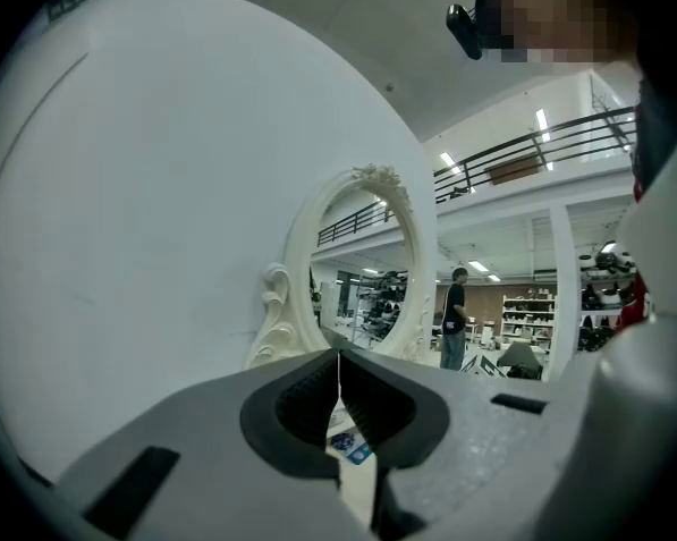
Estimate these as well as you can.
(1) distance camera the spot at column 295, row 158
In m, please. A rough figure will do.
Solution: Approximately 0.40 m.
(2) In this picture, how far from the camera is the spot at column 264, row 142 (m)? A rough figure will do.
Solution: Approximately 0.35 m.
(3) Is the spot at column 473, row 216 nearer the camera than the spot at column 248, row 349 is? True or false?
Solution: False.
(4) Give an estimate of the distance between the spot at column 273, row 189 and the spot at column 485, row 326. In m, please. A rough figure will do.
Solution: Approximately 7.01 m.
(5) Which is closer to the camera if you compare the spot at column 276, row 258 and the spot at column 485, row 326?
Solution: The spot at column 276, row 258.
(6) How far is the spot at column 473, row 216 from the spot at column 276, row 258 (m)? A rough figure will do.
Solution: Approximately 2.89 m.
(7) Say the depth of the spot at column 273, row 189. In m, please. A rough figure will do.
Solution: Approximately 0.37 m.
